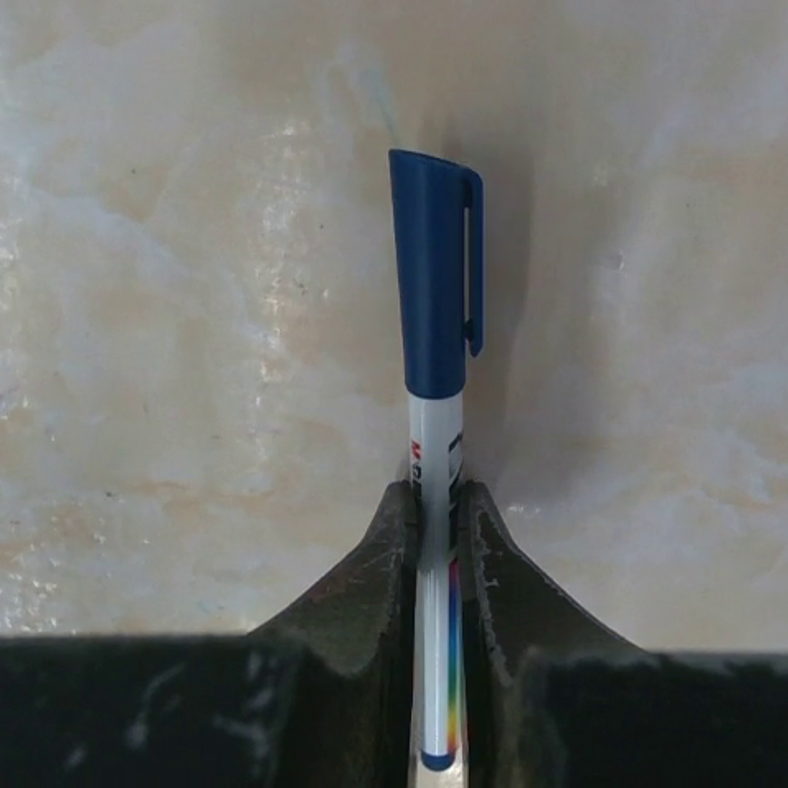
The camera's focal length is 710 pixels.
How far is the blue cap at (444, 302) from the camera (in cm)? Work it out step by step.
Real size ≈ 4.0 cm
Endpoints: (434, 157), (451, 395)
Size in pixels = √((451 - 434)² + (395 - 157)²) = 239 px
Distance = focal length × real size / size in pixels = 710 × 4.0 / 239 = 11.9 cm
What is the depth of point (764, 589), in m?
0.158
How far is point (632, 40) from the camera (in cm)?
11.7
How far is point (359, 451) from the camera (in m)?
0.149
